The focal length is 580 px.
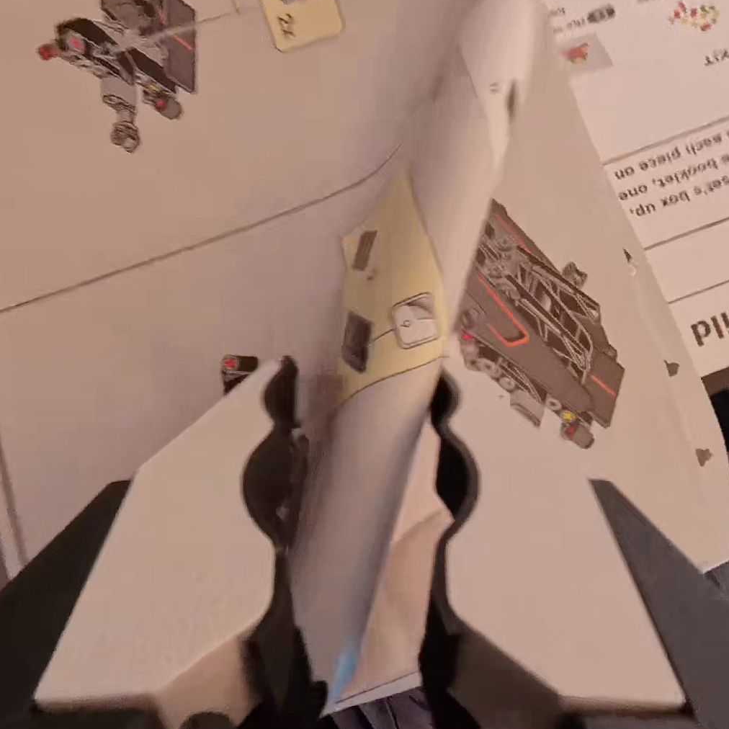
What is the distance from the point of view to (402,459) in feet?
0.41

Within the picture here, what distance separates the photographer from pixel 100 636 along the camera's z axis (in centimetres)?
6.5

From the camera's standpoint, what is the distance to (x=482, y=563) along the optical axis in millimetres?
76

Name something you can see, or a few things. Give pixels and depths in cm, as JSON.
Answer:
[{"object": "following page", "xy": [539, 316], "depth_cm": 17.0}]

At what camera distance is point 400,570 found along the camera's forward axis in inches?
5.96

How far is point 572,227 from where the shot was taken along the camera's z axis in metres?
0.17

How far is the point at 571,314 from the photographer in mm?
170

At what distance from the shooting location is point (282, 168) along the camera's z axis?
0.17m

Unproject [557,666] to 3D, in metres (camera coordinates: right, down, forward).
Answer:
(0.022, 0.034, 0.063)

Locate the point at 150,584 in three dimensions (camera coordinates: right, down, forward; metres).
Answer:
(-0.028, 0.029, 0.072)

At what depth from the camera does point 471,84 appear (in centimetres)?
15.1
